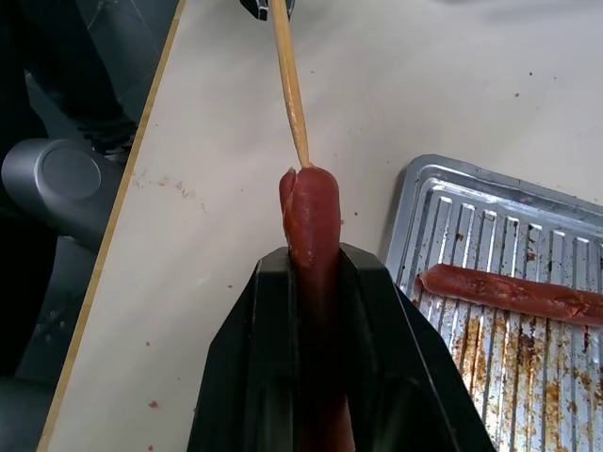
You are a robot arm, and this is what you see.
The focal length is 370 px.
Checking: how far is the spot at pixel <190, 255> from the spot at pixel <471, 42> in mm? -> 257
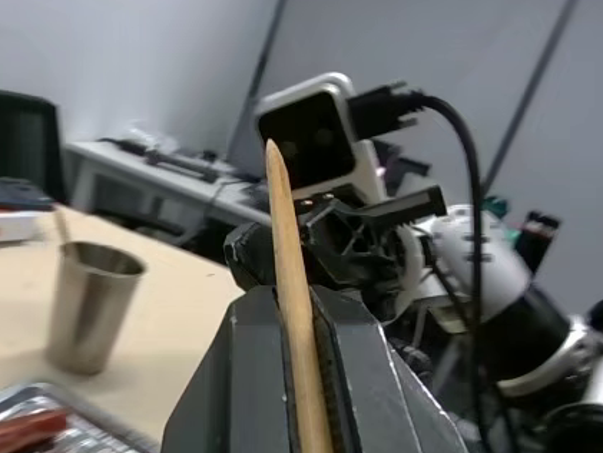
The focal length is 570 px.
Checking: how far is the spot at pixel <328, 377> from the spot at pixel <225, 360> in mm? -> 13
